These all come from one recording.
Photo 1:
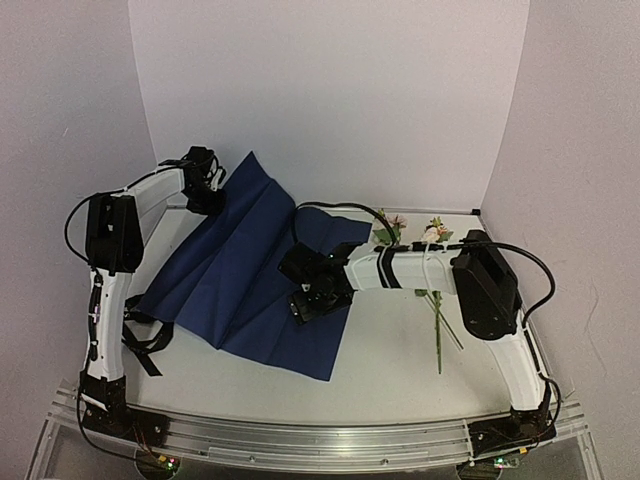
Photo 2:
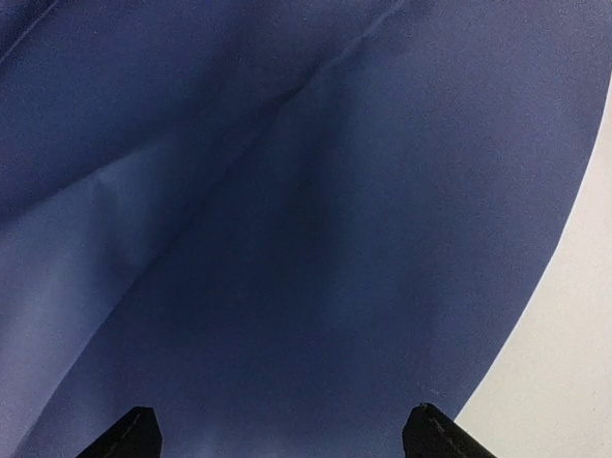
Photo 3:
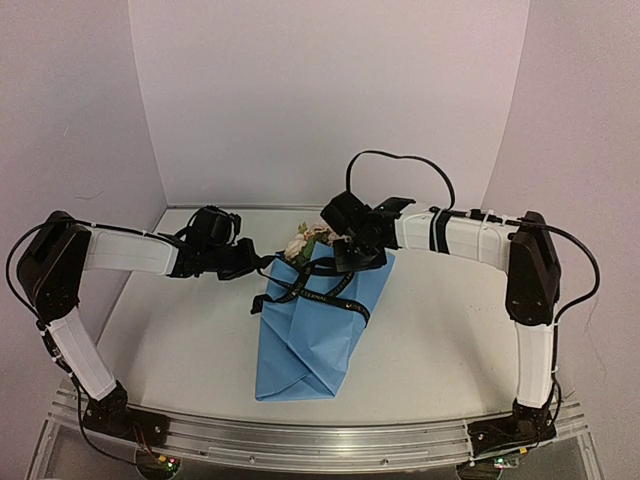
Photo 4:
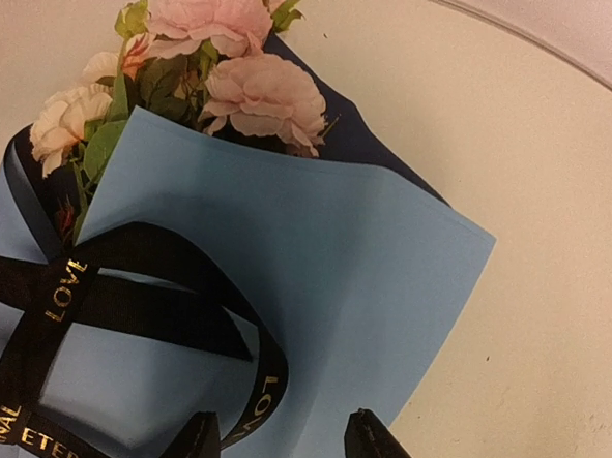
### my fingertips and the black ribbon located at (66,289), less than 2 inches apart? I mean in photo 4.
No

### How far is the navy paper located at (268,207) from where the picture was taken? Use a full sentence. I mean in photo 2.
The navy paper located at (268,207) has a depth from the camera of 7.1 inches.

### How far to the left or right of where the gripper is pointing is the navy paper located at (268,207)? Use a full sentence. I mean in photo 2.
The side offset from the fingertips to the navy paper located at (268,207) works out to 0.3 inches to the left.

